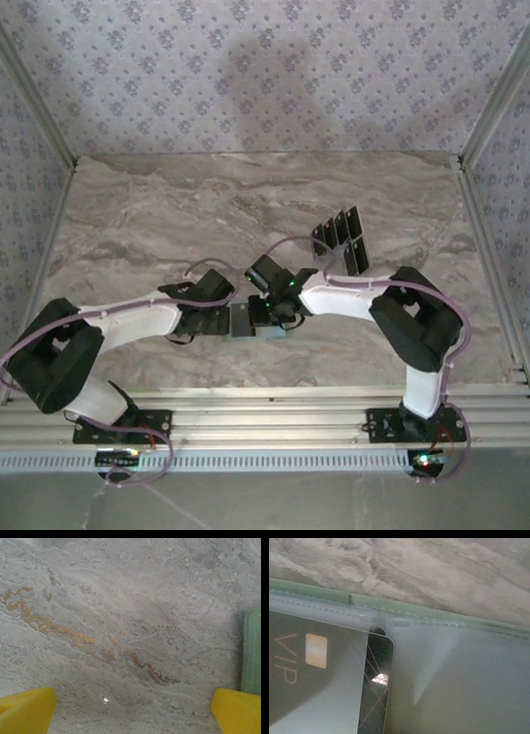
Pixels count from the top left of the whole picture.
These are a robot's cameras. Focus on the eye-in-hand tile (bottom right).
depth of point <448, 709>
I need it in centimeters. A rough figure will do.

Approximately 9 cm.

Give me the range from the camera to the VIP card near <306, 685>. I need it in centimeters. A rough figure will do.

Approximately 10 cm.

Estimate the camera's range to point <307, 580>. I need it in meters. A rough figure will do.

Approximately 0.10 m.

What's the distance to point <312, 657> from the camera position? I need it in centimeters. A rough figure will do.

Approximately 10 cm.

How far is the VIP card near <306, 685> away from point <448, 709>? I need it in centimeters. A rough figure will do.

Approximately 6 cm.

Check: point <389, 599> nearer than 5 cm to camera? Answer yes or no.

No.

